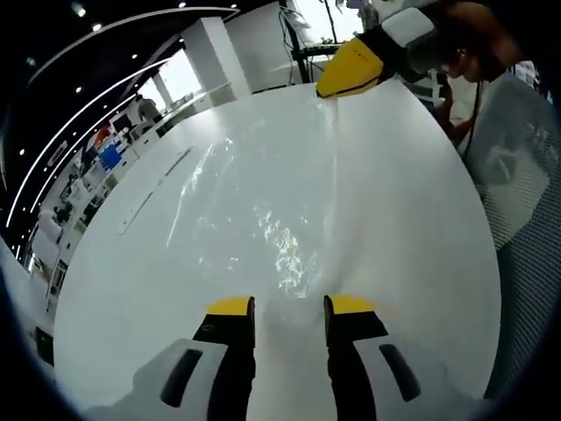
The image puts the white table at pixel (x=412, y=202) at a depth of 15 cm.
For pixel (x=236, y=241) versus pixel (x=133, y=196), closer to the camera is pixel (x=236, y=241).
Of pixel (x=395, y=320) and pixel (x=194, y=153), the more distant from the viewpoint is pixel (x=194, y=153).
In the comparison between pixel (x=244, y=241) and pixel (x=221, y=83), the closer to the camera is pixel (x=244, y=241).
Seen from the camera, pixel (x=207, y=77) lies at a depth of 319 cm.
